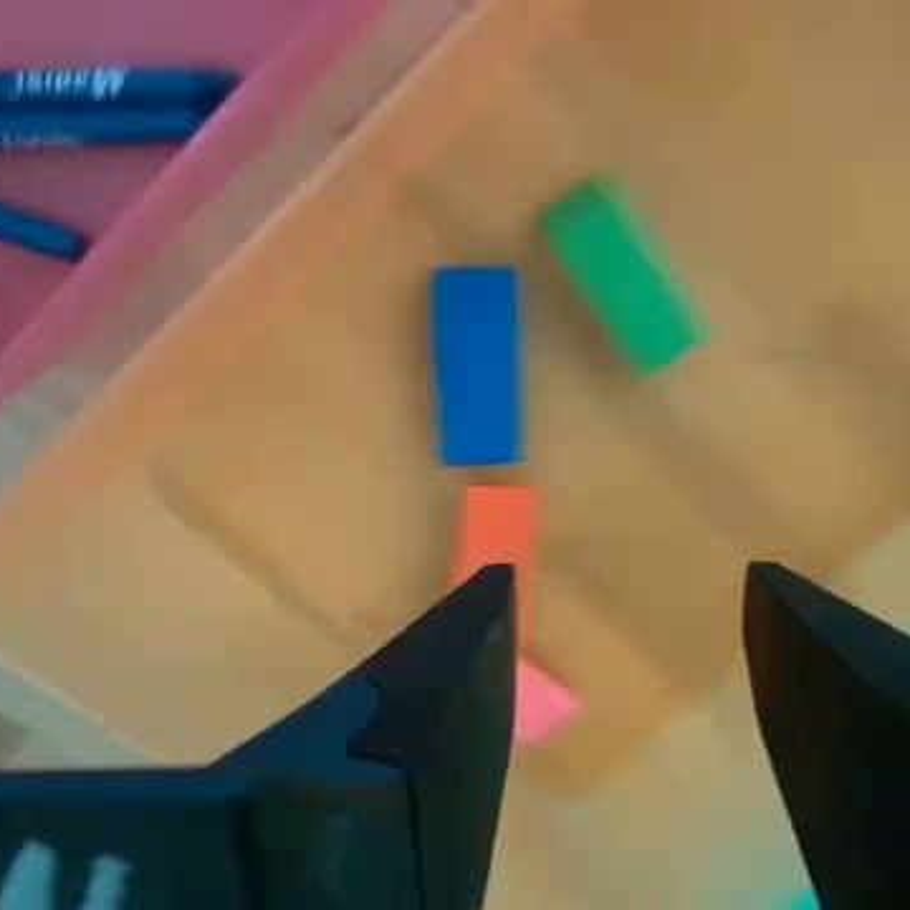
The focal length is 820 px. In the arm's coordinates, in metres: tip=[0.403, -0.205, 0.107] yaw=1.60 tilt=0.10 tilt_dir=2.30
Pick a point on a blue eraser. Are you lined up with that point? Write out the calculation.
Blue eraser: pixel (479, 352)
Going straight down, the gripper lands at: (573, 406)
Gap right in the picture ~ -0.025 m
Gap up in the picture ~ 0.017 m
Picture right, in the arm's axes = (cos(yaw), sin(yaw)) = (cos(1.60), sin(1.60)) = (-0.029, 1.000)
Picture up, in the arm's axes = (-sin(yaw), cos(yaw)) = (-1.000, -0.029)
Move = gap right * picture right + gap up * picture up = -0.025 * (-0.029, 1.000) + 0.017 * (-1.000, -0.029) = (-0.016, -0.025) m
Goal = tip + move = (0.403, -0.205) + (-0.016, -0.025) = (0.387, -0.230) m
Length of the move = sqrt((-0.016)**2 + (-0.025)**2) = 0.030 m
Lined up (within 0.02 m)? 0.030 >= 0.02, so no
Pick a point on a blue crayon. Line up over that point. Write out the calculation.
Blue crayon: pixel (69, 87)
Going straight down, the gripper lands at: (573, 406)
Gap right in the picture ~ -0.109 m
Gap up in the picture ~ 0.075 m
Picture right, in the arm's axes = (cos(yaw), sin(yaw)) = (cos(1.60), sin(1.60)) = (-0.029, 1.000)
Picture up, in the arm's axes = (-sin(yaw), cos(yaw)) = (-1.000, -0.029)
Move = gap right * picture right + gap up * picture up = -0.109 * (-0.029, 1.000) + 0.075 * (-1.000, -0.029) = (-0.072, -0.111) m
Goal = tip + move = (0.403, -0.205) + (-0.072, -0.111) = (0.331, -0.316) m
Length of the move = sqrt((-0.072)**2 + (-0.111)**2) = 0.132 m
Lined up already (within 0.02 m)? 0.132 >= 0.02, so no
